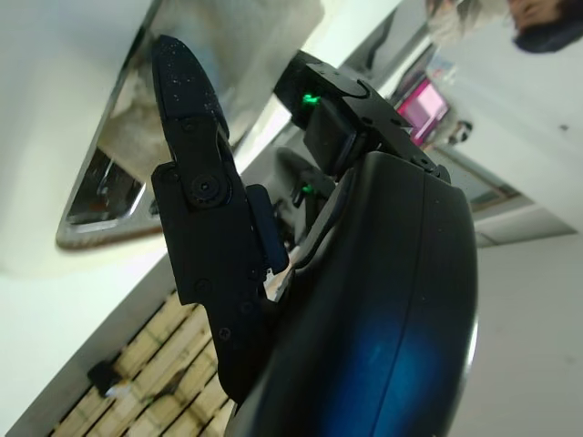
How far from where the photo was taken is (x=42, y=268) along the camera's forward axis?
0.363 ft

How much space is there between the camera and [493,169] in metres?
2.499

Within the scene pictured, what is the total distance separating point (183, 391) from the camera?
9.315ft

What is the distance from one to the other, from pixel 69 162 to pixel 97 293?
0.466 meters

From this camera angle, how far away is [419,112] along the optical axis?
4.580 feet

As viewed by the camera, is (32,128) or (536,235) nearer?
(32,128)

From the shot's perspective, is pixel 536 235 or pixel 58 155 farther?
pixel 536 235

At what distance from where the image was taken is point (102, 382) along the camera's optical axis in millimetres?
2754

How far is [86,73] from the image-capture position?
8.2 centimetres

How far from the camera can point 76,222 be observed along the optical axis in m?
0.116

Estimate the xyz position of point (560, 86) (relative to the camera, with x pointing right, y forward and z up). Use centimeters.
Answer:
(172.5, 162.6, 78.5)

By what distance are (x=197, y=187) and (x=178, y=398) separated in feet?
11.536

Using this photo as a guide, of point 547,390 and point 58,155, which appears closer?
point 58,155

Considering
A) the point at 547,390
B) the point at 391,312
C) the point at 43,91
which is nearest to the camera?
the point at 391,312

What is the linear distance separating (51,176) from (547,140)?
2.774m

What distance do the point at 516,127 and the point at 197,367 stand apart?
360.8 cm

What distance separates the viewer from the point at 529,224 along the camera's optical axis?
2.769 m

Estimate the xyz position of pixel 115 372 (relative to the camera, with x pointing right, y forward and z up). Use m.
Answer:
(-1.733, 2.818, -1.656)

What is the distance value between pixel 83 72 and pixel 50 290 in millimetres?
399

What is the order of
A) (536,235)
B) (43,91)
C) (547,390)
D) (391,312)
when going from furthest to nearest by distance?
1. (536,235)
2. (547,390)
3. (43,91)
4. (391,312)

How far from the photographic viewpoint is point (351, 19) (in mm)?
528

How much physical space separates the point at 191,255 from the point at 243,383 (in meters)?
0.035

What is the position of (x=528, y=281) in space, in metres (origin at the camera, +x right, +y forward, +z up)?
(2.301, 2.507, -0.634)
